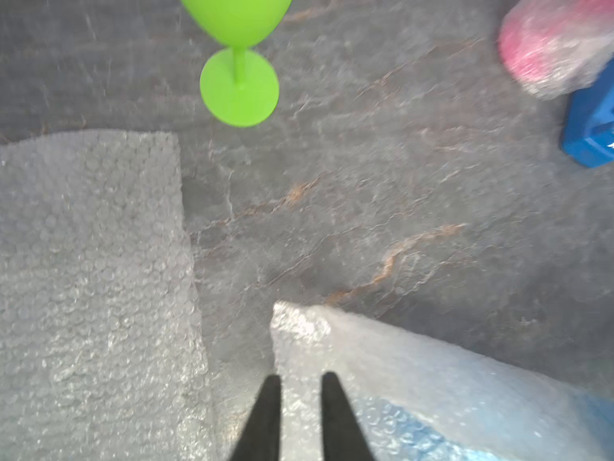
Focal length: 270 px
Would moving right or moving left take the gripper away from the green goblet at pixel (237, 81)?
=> right
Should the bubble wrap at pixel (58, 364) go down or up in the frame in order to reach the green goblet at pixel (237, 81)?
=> up
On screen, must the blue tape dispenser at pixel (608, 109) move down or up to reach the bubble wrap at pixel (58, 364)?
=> down
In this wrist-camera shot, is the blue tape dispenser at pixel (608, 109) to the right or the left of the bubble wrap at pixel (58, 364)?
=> right
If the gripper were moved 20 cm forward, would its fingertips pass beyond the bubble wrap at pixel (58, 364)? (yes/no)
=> yes
